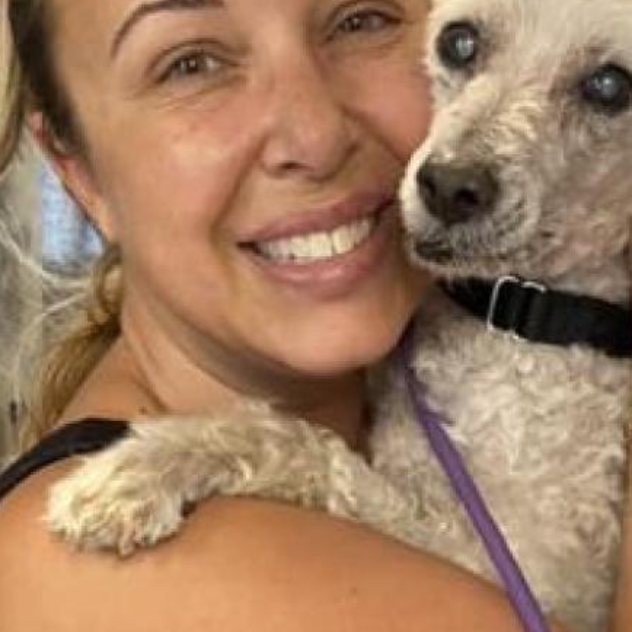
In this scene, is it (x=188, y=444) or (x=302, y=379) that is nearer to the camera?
(x=188, y=444)

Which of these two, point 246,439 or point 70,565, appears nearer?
point 70,565

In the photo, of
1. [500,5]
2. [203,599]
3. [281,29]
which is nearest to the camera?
[203,599]

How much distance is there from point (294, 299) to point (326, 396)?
23 cm

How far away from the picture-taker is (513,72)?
3.47 ft

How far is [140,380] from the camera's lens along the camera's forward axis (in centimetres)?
102

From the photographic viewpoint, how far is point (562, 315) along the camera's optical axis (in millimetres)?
1026

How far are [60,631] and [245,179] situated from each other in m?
0.30

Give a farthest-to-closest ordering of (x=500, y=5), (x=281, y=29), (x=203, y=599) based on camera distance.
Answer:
1. (x=500, y=5)
2. (x=281, y=29)
3. (x=203, y=599)

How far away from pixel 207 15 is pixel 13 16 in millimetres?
204

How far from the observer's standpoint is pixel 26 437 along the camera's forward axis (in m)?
1.15

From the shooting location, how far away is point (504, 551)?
2.54ft

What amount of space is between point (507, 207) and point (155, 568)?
387 millimetres

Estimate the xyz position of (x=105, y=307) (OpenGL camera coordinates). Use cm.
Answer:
(-18, 1, -116)

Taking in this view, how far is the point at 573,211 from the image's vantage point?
1008 millimetres

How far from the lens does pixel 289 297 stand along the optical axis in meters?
0.88

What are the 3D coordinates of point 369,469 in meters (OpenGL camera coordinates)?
(0.04, -0.11, -1.01)

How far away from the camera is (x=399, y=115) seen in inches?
38.6

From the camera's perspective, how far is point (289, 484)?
93 centimetres

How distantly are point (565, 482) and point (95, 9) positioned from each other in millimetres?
465

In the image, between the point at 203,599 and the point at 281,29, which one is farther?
the point at 281,29

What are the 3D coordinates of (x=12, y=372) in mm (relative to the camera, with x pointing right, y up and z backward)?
(-304, -57, -1389)

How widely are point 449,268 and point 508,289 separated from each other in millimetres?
64
